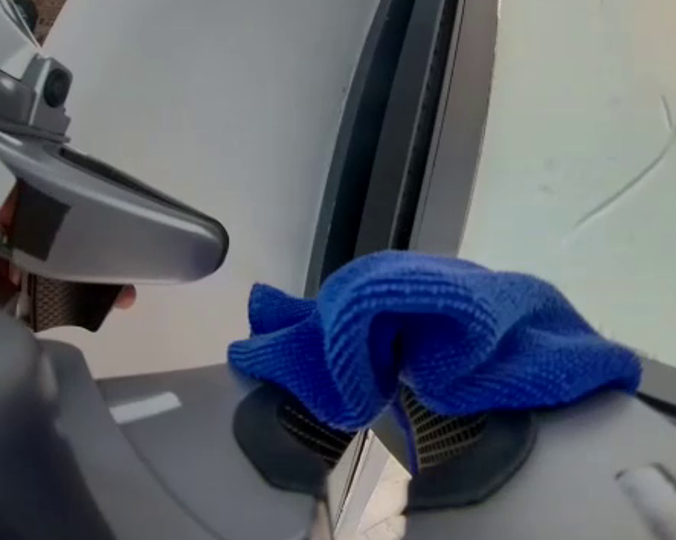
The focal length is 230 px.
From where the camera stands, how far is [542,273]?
11.9 centimetres

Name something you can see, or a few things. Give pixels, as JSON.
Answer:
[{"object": "blue cloth", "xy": [428, 333]}]

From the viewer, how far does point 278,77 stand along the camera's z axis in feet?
0.53

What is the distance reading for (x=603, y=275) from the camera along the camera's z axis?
0.08 meters

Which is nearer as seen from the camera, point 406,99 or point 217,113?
point 406,99

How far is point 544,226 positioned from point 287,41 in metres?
0.26

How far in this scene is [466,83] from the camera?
125mm

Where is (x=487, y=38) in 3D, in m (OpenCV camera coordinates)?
(0.127, -0.210, 0.115)

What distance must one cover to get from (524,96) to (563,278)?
0.489ft

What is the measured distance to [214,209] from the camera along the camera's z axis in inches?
7.55

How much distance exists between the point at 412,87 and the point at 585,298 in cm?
17.7

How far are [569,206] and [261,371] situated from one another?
0.616ft

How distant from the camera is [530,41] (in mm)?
93

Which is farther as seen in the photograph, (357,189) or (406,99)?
(357,189)

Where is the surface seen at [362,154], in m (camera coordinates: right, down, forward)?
(0.017, -0.091, 0.168)

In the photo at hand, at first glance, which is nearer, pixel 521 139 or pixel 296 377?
pixel 296 377

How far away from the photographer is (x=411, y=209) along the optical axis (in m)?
0.13

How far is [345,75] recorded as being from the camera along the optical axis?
170 millimetres
